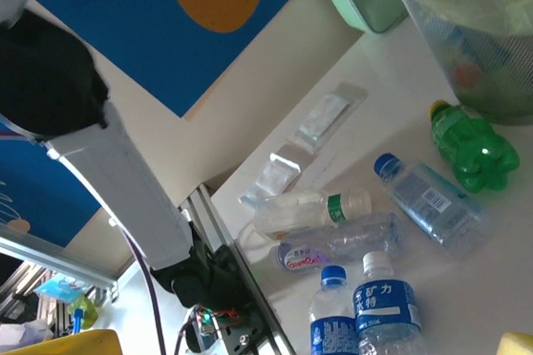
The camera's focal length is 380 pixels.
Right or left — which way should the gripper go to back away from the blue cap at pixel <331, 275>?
left
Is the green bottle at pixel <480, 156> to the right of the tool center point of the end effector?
yes
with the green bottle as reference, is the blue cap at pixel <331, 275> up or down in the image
down
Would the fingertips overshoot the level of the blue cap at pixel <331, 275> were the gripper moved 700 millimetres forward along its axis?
yes
